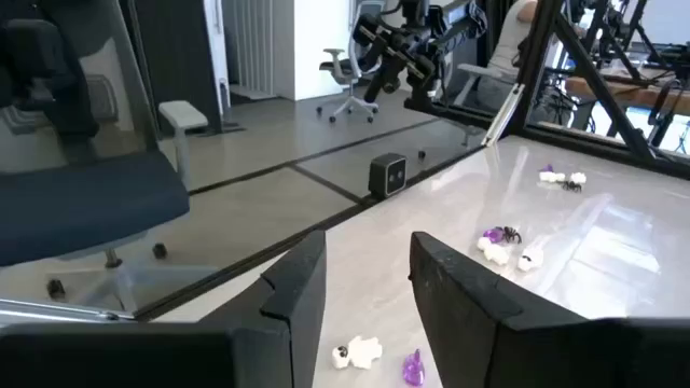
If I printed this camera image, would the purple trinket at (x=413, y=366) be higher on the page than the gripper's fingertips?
no
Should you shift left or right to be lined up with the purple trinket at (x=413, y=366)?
right
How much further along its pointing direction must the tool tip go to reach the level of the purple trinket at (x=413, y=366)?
8 cm
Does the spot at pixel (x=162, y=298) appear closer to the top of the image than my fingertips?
no
